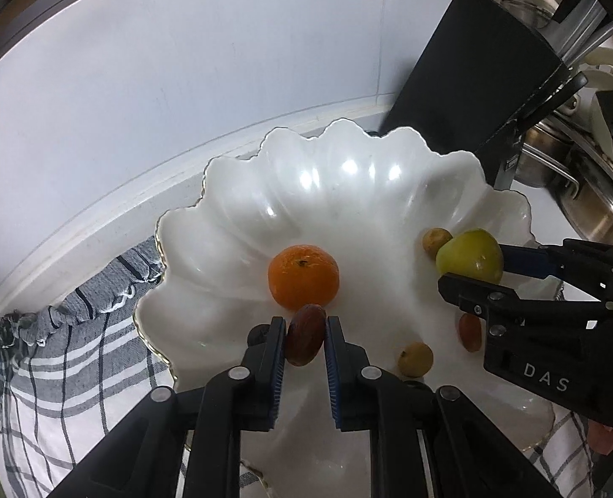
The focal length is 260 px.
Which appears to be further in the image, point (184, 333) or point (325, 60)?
point (325, 60)

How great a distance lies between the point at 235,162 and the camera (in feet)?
0.62

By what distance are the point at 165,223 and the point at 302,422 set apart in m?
0.14

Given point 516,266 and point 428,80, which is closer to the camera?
point 516,266

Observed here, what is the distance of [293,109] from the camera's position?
0.821ft

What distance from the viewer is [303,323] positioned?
113mm

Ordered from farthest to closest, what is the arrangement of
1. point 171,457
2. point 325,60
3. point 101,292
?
point 325,60 > point 101,292 > point 171,457

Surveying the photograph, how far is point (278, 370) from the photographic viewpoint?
83 millimetres

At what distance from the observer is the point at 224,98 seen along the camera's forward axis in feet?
0.66

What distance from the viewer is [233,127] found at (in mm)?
229

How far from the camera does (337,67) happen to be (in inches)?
9.25

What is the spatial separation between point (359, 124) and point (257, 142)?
131 mm

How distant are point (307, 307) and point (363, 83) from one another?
0.28 meters

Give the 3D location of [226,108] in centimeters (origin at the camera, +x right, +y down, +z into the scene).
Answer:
(-7.4, -13.2, 21.0)

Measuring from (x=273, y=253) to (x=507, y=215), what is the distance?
201 mm

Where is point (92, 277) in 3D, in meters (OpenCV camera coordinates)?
(-0.217, 0.027, 0.195)

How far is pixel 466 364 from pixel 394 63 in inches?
13.58

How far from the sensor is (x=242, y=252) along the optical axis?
0.20m

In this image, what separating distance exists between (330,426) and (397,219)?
17.6 cm

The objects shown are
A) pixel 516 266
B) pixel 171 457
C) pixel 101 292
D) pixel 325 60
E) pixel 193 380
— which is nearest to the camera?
pixel 171 457

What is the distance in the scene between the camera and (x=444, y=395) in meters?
0.06

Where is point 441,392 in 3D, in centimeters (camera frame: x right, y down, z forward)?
(4.1, 4.3, 6.1)

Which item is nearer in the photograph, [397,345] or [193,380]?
[193,380]
